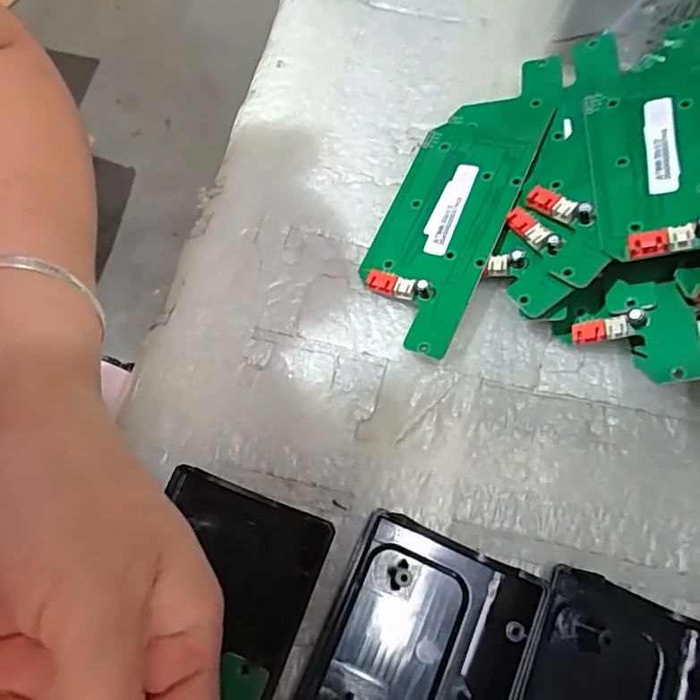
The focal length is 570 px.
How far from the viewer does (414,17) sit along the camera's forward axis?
0.314m

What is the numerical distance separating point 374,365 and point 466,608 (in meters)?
0.103

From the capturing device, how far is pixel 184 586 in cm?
15.9

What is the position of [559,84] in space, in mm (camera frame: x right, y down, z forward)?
(102, -130, 280)

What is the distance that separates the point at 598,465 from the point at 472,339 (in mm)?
73

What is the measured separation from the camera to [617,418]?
24.1cm

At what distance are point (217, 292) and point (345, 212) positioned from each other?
0.235 ft

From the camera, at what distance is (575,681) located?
21.1 centimetres

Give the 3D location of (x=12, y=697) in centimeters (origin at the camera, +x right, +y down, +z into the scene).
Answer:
(-9.1, 9.4, 15.5)

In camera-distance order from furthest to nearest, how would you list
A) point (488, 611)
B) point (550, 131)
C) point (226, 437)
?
point (550, 131)
point (226, 437)
point (488, 611)

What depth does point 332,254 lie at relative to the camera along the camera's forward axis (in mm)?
271

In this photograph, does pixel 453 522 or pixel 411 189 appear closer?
pixel 453 522

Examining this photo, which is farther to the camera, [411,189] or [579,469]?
[411,189]

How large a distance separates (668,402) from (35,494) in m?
0.238

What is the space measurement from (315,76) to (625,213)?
0.568 ft

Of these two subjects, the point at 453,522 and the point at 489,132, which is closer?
the point at 453,522

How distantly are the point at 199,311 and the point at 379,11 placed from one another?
200 mm

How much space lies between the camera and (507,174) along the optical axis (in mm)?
265

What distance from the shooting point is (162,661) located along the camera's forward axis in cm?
15.7

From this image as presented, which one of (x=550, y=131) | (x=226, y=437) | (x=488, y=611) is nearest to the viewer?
(x=488, y=611)

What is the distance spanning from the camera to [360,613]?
218 mm

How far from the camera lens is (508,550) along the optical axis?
0.744ft

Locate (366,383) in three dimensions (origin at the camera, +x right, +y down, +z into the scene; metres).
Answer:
(0.007, 0.015, 0.249)
